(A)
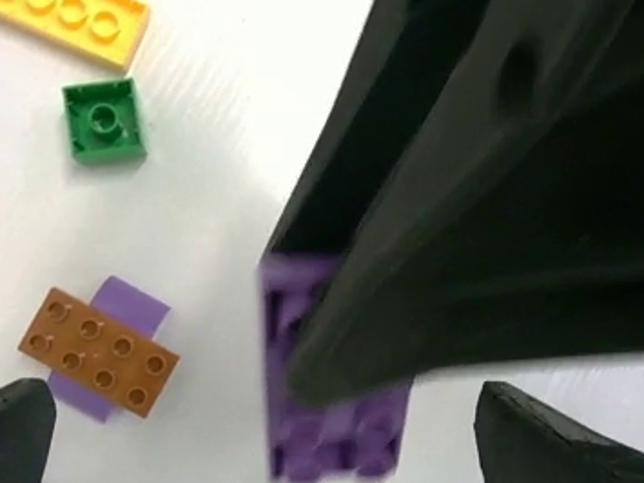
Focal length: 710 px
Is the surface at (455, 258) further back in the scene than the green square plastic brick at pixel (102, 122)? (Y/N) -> N
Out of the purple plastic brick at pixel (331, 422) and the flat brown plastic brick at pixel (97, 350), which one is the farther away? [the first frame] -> flat brown plastic brick
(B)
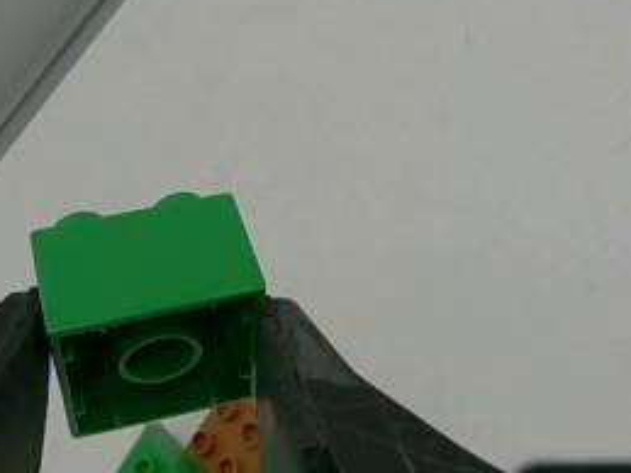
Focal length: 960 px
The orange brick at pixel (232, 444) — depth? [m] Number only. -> 0.345
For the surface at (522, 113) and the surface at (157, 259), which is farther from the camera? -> surface at (522, 113)
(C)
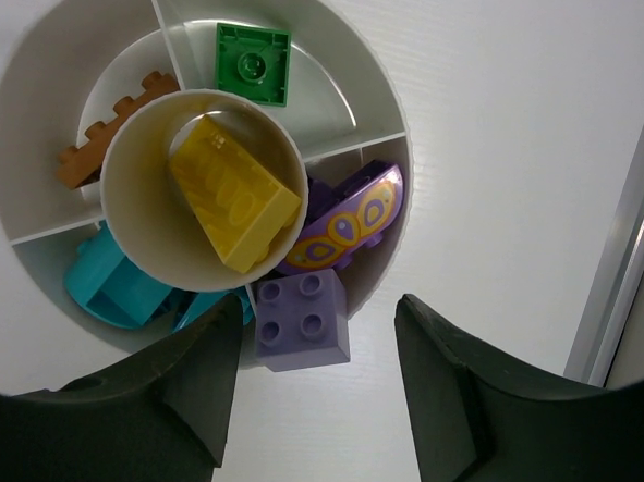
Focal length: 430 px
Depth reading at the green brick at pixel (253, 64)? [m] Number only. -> 0.185
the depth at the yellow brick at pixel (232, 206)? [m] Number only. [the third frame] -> 0.148
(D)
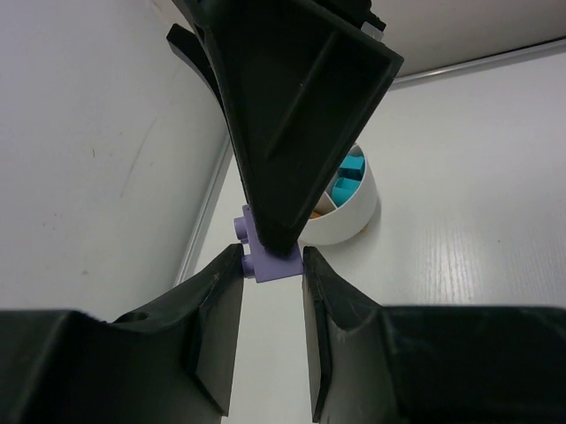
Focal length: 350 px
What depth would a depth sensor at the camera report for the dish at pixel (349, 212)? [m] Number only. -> 0.435
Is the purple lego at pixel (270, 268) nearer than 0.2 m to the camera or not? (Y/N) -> Y
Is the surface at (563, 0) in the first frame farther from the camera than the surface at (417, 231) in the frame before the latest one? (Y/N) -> N
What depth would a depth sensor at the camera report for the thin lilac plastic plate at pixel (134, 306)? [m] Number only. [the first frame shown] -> 0.326
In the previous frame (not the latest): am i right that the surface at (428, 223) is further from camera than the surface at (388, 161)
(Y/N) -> Y
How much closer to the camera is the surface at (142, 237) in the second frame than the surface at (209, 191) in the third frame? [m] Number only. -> 0.027
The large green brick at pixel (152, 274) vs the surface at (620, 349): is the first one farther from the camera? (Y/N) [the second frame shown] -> N
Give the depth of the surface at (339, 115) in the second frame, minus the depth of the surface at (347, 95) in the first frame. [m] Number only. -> 0.255
